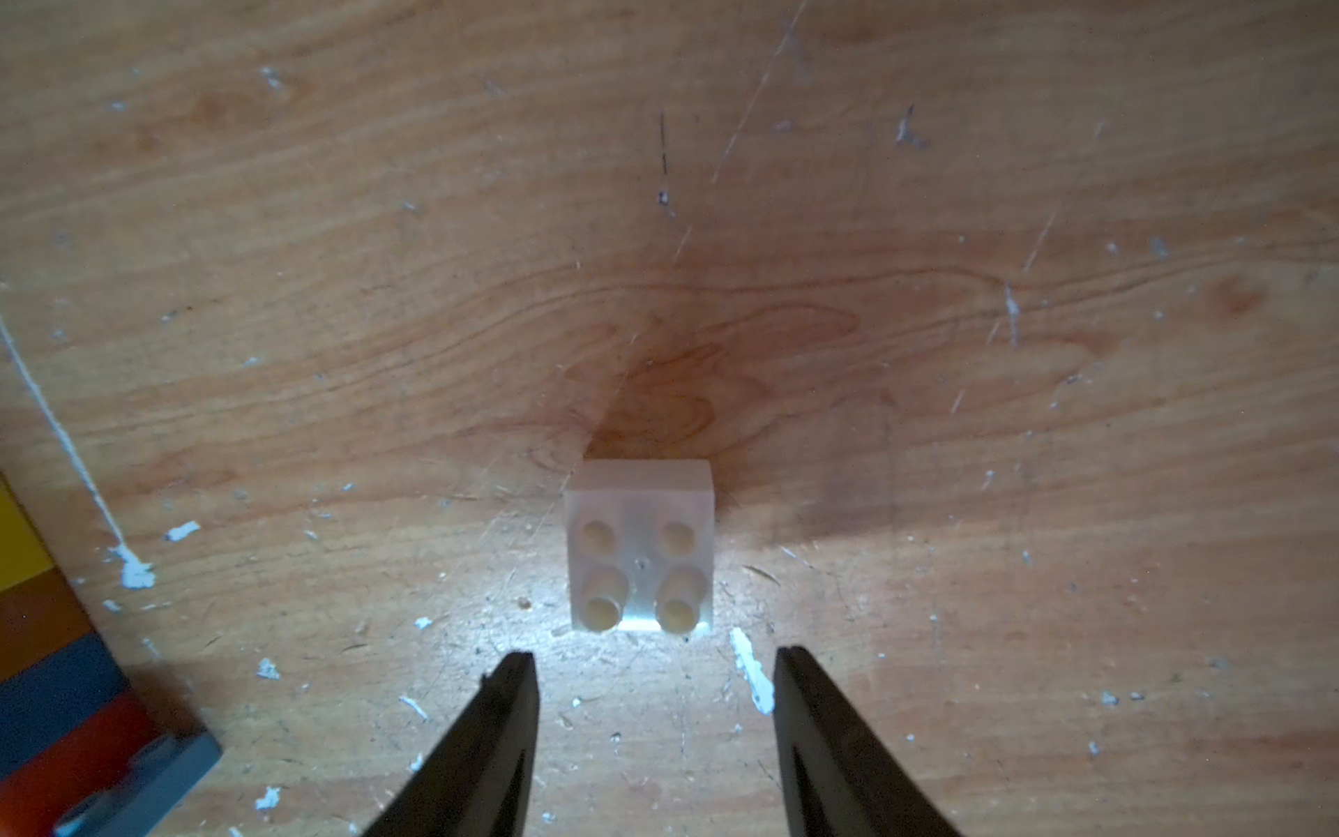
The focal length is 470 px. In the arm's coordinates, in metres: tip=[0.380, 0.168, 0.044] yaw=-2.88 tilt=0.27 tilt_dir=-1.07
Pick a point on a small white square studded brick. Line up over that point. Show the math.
Small white square studded brick: at (639, 507)
Going straight down, the gripper lands at: (660, 644)
Offset right in the picture ~ -0.004 m
Offset up in the picture ~ 0.030 m
Picture right, in the arm's axes = (cos(yaw), sin(yaw)) = (cos(-2.88), sin(-2.88)) = (-0.966, -0.259)
Picture up, in the arm's axes = (-sin(yaw), cos(yaw)) = (0.259, -0.966)
Move = offset right * picture right + offset up * picture up = -0.004 * (-0.966, -0.259) + 0.030 * (0.259, -0.966) = (0.012, -0.028) m
Target = tip + move = (0.380, 0.168) + (0.012, -0.028) = (0.392, 0.140) m
Distance to move = sqrt(0.012**2 + (-0.028)**2) = 0.030 m
Already lined up (within 0.02 m)? 0.030 >= 0.02, so no
